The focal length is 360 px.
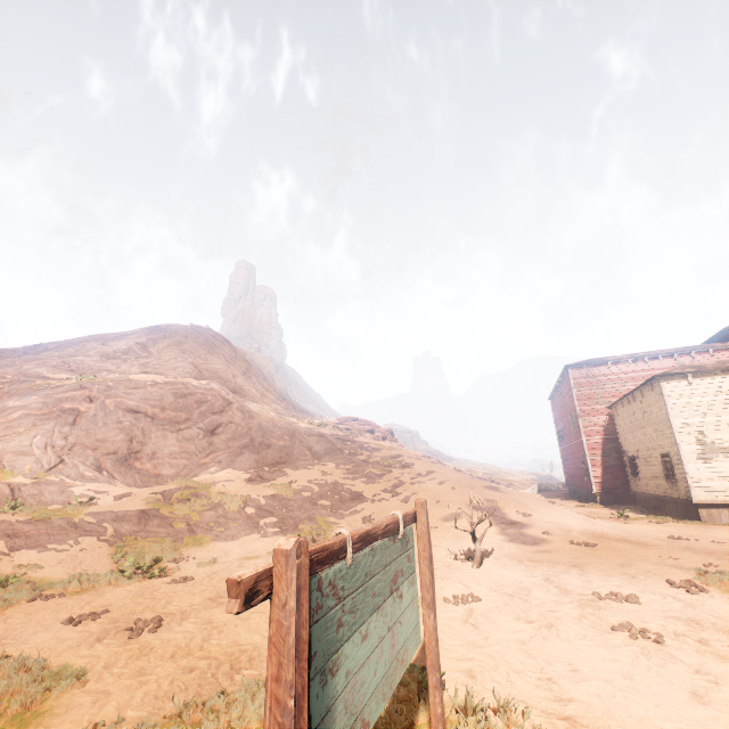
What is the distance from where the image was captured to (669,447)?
19.0 m

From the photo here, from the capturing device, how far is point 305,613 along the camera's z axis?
175 centimetres

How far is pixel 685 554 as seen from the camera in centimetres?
1096

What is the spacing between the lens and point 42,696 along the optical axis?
4750 millimetres

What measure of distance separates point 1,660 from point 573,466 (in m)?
40.1

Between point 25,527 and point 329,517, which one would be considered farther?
point 329,517

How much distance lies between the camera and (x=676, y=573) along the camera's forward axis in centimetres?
911

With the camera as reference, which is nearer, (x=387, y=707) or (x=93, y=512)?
(x=387, y=707)

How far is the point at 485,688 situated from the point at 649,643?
3.07 meters

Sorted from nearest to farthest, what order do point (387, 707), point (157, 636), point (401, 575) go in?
point (401, 575) < point (387, 707) < point (157, 636)

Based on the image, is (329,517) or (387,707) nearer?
(387,707)

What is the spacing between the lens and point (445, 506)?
1816 cm

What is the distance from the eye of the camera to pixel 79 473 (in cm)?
1803

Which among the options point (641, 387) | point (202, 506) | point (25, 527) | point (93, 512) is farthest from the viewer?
point (641, 387)

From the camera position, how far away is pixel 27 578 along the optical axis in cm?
1070

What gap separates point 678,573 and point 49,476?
78.3 feet

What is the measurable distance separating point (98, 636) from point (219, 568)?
199 inches

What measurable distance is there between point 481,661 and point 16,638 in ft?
27.1

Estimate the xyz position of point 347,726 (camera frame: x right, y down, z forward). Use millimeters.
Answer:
(-100, 2190, 2207)

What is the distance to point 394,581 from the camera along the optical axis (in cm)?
334

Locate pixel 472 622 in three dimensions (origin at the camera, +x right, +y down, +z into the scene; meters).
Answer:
(1.96, 4.69, 6.62)

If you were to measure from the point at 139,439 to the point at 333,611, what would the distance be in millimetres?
24429

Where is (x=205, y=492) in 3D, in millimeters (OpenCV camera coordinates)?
(-7779, 6273, 17844)
